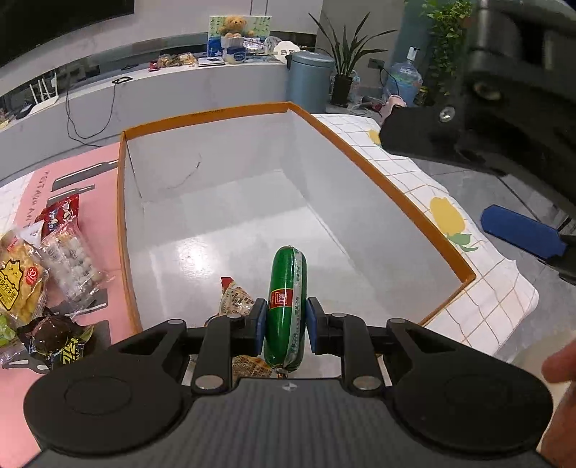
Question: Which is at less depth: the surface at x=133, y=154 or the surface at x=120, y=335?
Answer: the surface at x=120, y=335

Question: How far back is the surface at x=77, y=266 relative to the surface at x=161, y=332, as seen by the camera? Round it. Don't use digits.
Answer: five inches

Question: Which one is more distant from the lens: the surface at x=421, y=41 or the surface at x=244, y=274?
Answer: the surface at x=421, y=41

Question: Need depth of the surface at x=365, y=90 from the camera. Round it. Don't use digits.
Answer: seventy-four inches

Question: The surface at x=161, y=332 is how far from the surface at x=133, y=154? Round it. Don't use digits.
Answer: ten inches

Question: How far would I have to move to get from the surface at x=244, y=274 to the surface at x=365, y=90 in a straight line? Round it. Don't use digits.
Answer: eighty-five inches

